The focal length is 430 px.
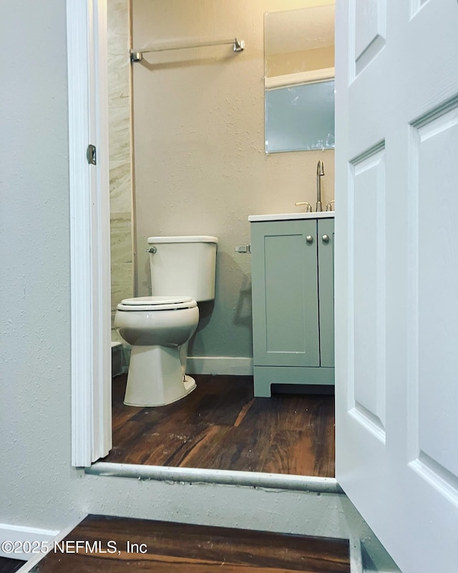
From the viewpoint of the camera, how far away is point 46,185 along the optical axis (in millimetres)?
1275

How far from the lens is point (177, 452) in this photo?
4.45 ft

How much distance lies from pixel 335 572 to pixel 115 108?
254cm

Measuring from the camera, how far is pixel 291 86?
93.6 inches

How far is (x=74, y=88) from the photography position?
123cm

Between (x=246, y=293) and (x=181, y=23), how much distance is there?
1621mm

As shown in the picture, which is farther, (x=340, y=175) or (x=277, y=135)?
(x=277, y=135)

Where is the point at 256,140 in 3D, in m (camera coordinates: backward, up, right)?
(-2.45, 0.82, 0.16)

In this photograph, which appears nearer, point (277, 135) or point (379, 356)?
point (379, 356)

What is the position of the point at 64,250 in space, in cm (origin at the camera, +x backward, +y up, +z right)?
(-126, 11, -48)

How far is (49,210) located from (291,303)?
114cm

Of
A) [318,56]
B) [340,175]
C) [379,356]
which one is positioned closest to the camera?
[379,356]

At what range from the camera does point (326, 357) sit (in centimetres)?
198

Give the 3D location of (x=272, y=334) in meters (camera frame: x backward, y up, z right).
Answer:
(-2.04, -0.22, 0.20)

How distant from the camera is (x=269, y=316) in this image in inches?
80.4

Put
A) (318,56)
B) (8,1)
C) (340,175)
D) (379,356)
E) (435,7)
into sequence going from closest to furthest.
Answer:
(435,7), (379,356), (340,175), (8,1), (318,56)

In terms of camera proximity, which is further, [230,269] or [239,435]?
[230,269]

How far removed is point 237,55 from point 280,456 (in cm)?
215

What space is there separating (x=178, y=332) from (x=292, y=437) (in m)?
0.68

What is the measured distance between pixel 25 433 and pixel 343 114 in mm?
1268

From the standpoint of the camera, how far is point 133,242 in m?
2.63

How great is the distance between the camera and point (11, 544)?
51.4 inches

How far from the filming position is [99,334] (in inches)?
49.9
